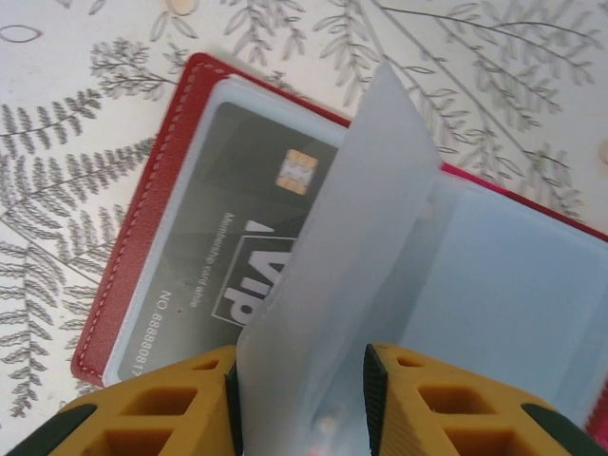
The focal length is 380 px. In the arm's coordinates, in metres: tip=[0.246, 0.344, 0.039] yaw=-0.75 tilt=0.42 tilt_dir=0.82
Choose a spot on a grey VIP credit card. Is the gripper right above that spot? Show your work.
Grey VIP credit card: pixel (228, 237)
Going straight down, the gripper lands at: (307, 353)
Offset right in the picture ~ -0.022 m
Offset up in the picture ~ 0.031 m
Picture right, in the arm's axes = (cos(yaw), sin(yaw)) = (cos(-0.75), sin(-0.75)) = (0.732, -0.682)
Picture up, in the arm's axes = (-sin(yaw), cos(yaw)) = (0.682, 0.732)
Move = offset right * picture right + offset up * picture up = -0.022 * (0.732, -0.682) + 0.031 * (0.682, 0.732) = (0.005, 0.038) m
Goal = tip + move = (0.246, 0.344) + (0.005, 0.038) = (0.251, 0.382) m
Length of the move = sqrt(0.005**2 + 0.038**2) = 0.038 m
Lined up (within 0.02 m)? 0.038 >= 0.02, so no
